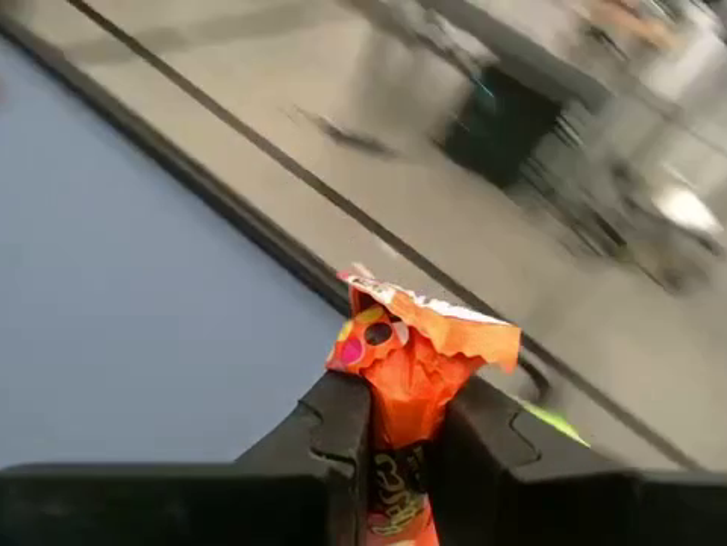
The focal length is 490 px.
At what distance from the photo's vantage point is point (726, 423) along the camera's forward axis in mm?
1880

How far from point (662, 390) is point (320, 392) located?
7.102ft

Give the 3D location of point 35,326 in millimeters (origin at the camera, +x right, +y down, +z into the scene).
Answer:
(-222, 36, 324)

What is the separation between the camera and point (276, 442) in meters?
0.063

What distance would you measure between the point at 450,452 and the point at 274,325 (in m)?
0.331

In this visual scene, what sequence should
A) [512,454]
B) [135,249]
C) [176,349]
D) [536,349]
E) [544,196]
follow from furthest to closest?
[544,196] > [536,349] > [135,249] > [176,349] > [512,454]

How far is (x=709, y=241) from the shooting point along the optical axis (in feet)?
8.848

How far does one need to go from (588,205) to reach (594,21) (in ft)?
2.898

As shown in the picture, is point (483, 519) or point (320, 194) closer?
point (483, 519)

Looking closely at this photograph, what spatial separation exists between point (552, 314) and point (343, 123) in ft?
4.075

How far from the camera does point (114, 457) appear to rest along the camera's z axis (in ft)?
0.955

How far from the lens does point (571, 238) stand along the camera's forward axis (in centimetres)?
237.2

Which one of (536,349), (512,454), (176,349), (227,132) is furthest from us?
(227,132)

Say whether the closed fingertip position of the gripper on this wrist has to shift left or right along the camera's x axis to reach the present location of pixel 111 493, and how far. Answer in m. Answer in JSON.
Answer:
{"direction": "left", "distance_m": 0.026}

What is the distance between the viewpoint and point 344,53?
2.777 meters

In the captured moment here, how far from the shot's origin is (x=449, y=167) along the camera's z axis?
237.2 cm

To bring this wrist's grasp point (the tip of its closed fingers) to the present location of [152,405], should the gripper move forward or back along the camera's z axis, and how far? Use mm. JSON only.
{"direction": "forward", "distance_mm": 210}

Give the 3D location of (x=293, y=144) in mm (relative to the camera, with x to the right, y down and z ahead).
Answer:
(-292, -527, 2016)

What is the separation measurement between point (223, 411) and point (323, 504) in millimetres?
324

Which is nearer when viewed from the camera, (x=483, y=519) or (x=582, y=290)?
(x=483, y=519)

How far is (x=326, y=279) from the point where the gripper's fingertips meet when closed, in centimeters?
32.4

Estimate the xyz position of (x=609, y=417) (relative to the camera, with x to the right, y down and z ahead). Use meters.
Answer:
(0.836, 0.492, 1.677)

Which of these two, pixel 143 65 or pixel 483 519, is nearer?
pixel 483 519

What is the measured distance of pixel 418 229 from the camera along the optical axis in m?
1.967

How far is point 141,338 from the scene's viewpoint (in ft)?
1.137

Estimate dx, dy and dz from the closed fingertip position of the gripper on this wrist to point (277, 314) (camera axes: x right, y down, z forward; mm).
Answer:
(-79, 15, 296)

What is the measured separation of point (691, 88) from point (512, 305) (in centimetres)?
187.1
